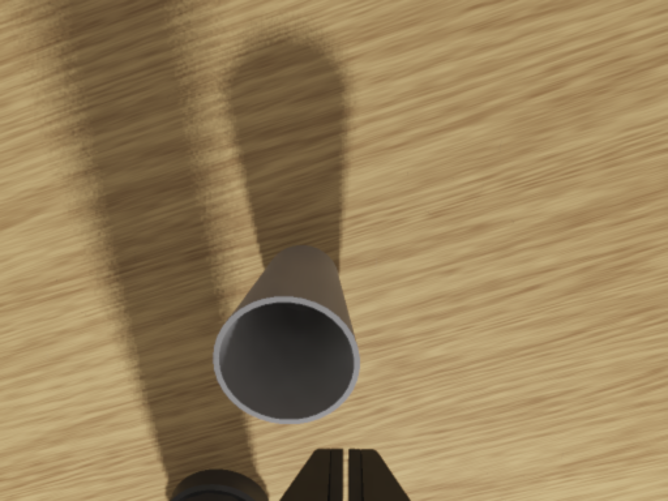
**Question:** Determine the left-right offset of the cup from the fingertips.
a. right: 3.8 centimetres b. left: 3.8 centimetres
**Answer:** b

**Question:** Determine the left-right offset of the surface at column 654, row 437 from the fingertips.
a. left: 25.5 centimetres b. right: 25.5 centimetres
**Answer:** b

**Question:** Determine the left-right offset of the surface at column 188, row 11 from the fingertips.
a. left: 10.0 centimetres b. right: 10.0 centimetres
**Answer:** a

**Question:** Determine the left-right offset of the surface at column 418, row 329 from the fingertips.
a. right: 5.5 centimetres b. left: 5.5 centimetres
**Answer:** a

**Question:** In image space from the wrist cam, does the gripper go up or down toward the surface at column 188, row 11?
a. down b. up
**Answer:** b

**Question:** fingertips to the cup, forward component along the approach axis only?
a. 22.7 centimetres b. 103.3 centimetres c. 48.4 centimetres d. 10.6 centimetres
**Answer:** a

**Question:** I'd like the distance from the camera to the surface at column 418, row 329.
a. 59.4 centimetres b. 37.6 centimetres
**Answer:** b

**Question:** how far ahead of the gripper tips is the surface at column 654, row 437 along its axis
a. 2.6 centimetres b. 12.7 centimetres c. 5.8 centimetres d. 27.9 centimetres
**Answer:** d

